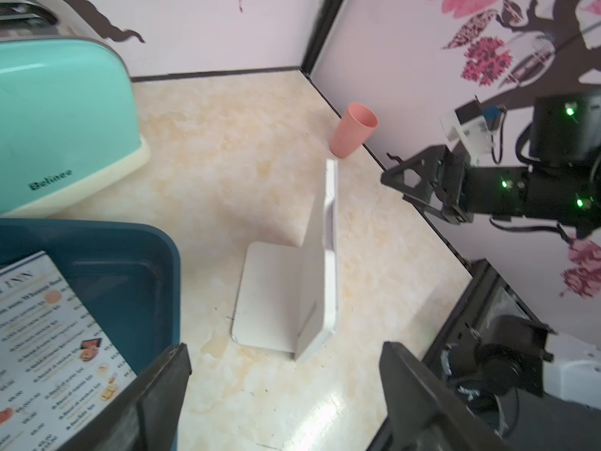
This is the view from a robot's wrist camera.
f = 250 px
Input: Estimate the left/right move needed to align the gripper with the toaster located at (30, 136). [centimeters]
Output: 26 centimeters left or so.
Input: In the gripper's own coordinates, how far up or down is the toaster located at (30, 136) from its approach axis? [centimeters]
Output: It's 4 centimeters up.
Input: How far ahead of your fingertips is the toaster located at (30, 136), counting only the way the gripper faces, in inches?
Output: About 8 inches along the axis.
